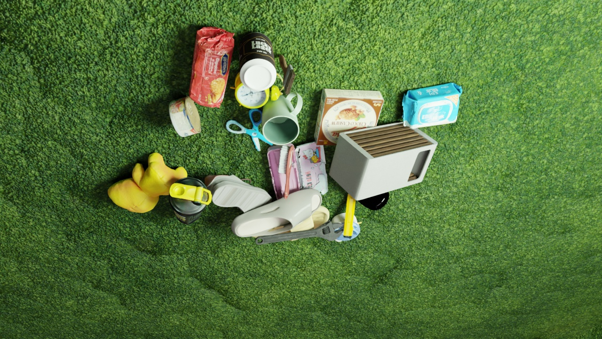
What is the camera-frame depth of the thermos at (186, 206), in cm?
111.5
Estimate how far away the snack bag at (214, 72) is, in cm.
90.6
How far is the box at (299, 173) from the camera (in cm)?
117.6
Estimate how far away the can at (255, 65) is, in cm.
87.6
